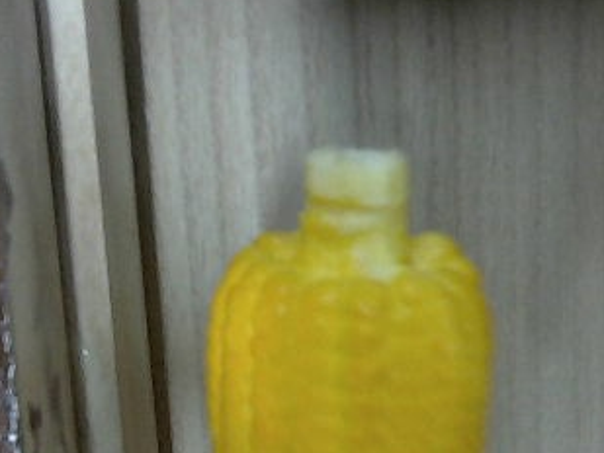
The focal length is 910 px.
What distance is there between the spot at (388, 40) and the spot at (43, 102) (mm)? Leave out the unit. 84
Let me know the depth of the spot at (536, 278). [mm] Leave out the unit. 221
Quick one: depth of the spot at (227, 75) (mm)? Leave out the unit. 216
